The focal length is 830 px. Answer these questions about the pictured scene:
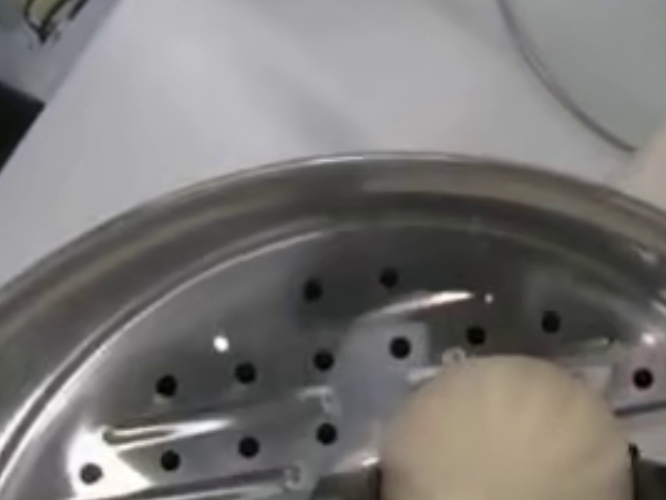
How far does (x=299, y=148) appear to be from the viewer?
43.3 centimetres

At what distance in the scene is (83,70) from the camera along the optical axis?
45.3cm

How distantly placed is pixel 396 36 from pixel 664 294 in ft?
0.755

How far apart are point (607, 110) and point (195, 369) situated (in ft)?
0.834

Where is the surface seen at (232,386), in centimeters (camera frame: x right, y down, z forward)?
(-3.2, 4.5, 27.8)

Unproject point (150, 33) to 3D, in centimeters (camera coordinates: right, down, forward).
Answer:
(-9.0, -10.9, 45.1)

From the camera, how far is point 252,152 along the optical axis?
43.5 cm

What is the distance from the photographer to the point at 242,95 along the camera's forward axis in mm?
441

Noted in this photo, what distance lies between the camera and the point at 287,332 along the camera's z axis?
27.7 centimetres

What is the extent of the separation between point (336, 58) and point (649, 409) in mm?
255

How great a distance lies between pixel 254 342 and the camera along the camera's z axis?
27.8 cm

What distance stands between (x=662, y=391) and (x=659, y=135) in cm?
19.3

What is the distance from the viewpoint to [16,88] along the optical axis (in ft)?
3.253

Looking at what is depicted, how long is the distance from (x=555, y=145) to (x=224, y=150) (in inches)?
6.61

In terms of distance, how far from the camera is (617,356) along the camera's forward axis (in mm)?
262

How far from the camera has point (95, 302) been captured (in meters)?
0.263

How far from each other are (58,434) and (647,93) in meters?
0.315

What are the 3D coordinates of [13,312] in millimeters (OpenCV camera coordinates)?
(-84, 17, 242)
